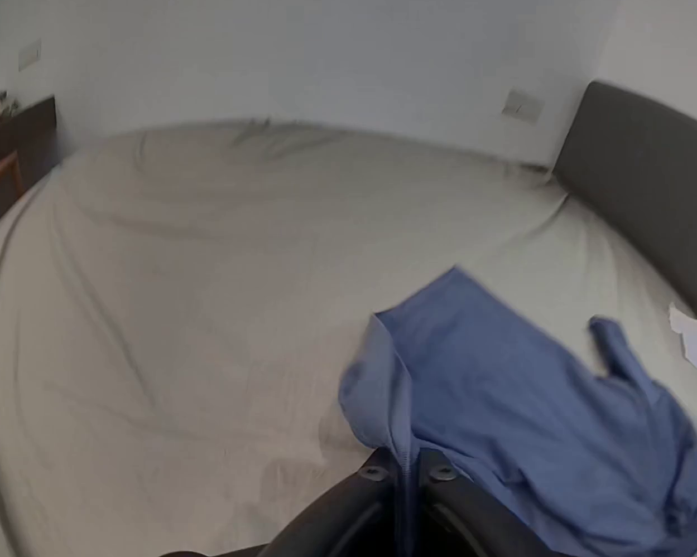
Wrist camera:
Comparing how far pixel column 221, row 480 and pixel column 210, row 311 are from the camera, the farther is pixel column 210, row 311.
The camera sees pixel column 246, row 445 at a depth of 25.8 centimetres.
Weighing pixel column 190, row 410 against pixel column 613, row 339 for camera distance, the nearer is pixel column 190, row 410.
Between pixel column 265, row 296 and pixel column 246, row 445, the distance is 19.7 centimetres.
